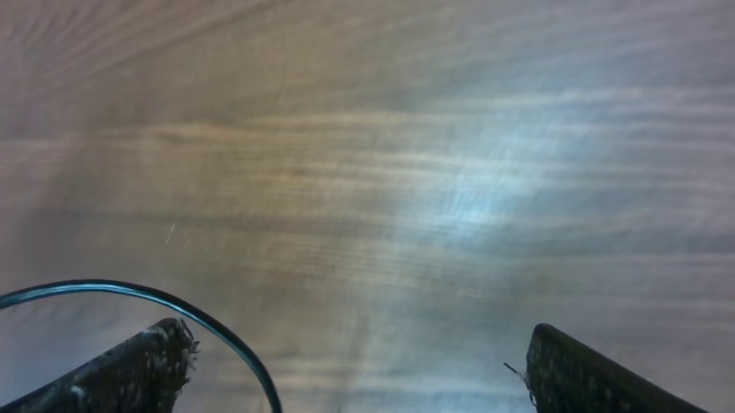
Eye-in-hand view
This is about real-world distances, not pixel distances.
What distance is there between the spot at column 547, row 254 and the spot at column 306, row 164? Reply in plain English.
The vector from the spot at column 547, row 254 to the spot at column 306, row 164 has a length of 0.159 meters.
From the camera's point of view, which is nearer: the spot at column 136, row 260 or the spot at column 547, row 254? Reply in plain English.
In this photo, of the spot at column 136, row 260 and the spot at column 547, row 254, the one closer to the camera is the spot at column 547, row 254.
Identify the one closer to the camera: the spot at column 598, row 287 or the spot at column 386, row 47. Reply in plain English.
Between the spot at column 598, row 287 and the spot at column 386, row 47, the one closer to the camera is the spot at column 598, row 287.
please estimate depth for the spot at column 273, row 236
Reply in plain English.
The depth at the spot at column 273, row 236 is 0.264 meters.
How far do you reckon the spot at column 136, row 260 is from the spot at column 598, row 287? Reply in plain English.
As the crow flies, the spot at column 136, row 260 to the spot at column 598, row 287 is 0.338 meters.
